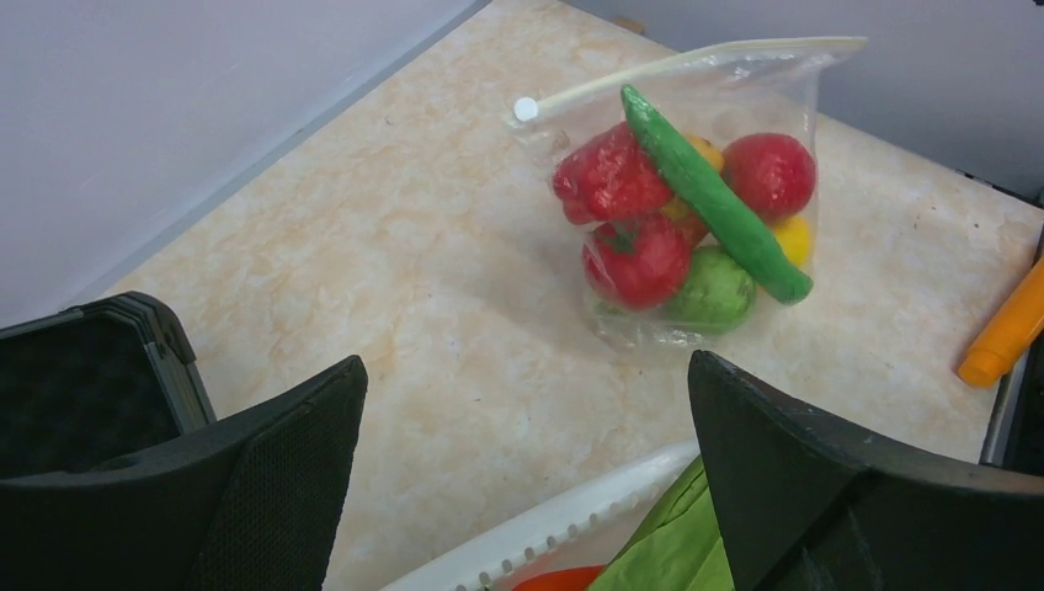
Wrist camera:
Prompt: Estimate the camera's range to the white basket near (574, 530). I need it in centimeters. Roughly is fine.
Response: 26 centimeters

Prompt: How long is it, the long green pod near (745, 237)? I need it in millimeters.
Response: 186 millimeters

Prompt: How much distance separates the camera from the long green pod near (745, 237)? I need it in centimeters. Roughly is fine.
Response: 36 centimeters

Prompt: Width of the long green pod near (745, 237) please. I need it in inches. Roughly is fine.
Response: 1 inch

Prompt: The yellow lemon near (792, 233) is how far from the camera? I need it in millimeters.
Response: 386 millimeters

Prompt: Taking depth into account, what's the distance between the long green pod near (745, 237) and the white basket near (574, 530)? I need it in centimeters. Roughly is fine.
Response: 22 centimeters

